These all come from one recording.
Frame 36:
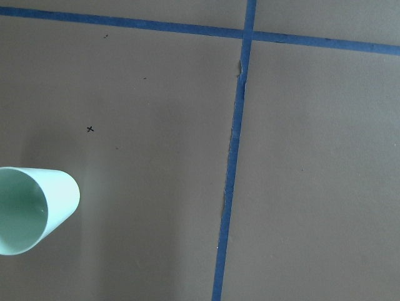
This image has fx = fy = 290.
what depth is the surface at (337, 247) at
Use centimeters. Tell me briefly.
Roughly 32.7 cm from the viewpoint.
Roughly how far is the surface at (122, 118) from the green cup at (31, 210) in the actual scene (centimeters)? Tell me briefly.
Roughly 14.5 cm.
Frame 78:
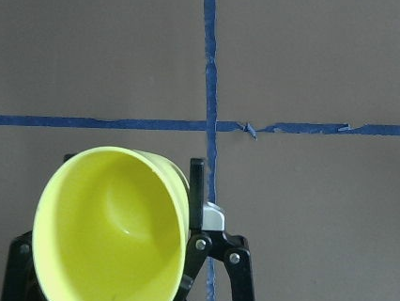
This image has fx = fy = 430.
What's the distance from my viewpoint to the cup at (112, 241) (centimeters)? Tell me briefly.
Approximately 25.3 cm.
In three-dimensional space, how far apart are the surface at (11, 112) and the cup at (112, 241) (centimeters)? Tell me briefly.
Estimated: 23.0 cm.
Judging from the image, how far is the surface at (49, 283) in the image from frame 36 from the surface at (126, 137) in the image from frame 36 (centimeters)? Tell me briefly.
Somewhere around 19.2 cm.
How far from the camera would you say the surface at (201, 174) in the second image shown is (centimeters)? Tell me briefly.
About 22.9 cm from the camera.
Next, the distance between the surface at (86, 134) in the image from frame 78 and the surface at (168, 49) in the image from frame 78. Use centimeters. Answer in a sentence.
I get 11.5 cm.
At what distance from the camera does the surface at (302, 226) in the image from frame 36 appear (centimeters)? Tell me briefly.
Maybe 32.7 cm.
